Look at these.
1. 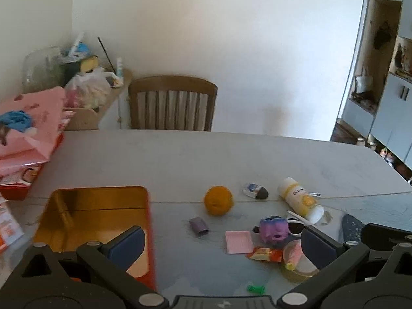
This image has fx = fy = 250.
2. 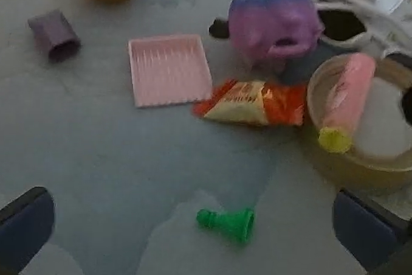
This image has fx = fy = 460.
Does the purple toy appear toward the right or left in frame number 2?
right

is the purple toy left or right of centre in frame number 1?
right

